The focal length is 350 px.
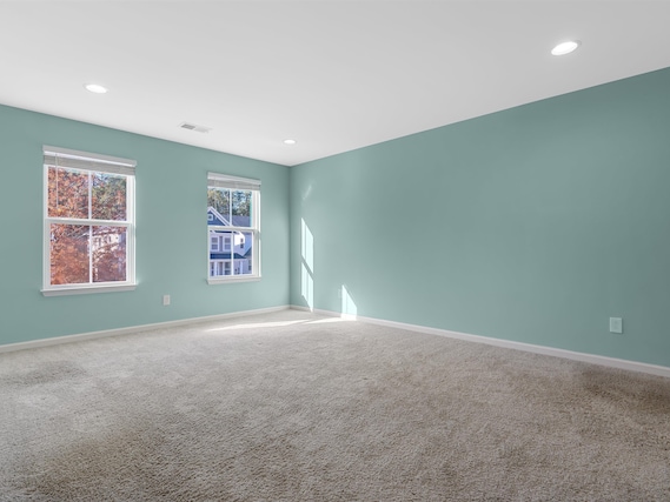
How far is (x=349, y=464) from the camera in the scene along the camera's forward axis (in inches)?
63.3

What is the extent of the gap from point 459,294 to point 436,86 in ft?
7.15

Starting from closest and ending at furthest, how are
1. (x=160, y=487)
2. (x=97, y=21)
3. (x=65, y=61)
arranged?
(x=160, y=487) → (x=97, y=21) → (x=65, y=61)

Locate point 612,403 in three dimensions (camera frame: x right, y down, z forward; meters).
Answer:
(1.77, 0.98, 2.30)

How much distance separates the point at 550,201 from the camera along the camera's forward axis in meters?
3.39

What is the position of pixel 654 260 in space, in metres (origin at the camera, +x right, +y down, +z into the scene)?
(2.54, 0.07, 2.88)

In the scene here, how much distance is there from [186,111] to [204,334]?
247 centimetres

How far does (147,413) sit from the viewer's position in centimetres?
211

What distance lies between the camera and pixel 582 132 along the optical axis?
127 inches

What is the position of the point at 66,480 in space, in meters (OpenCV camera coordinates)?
(-1.14, 0.97, 1.47)

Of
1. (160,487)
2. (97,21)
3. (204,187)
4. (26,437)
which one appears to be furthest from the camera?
(204,187)

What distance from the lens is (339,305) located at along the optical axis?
528 centimetres

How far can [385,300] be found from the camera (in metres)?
4.68

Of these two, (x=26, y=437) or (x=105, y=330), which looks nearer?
(x=26, y=437)

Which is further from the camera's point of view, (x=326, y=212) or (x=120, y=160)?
(x=326, y=212)

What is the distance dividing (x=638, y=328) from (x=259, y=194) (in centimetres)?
480

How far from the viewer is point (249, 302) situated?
17.8ft

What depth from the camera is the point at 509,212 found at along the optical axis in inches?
144

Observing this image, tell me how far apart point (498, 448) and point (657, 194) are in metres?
2.52

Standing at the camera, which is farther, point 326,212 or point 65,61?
point 326,212

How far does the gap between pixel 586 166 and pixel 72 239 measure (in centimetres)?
522

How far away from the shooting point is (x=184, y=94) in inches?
127

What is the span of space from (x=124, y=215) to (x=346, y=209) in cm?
288
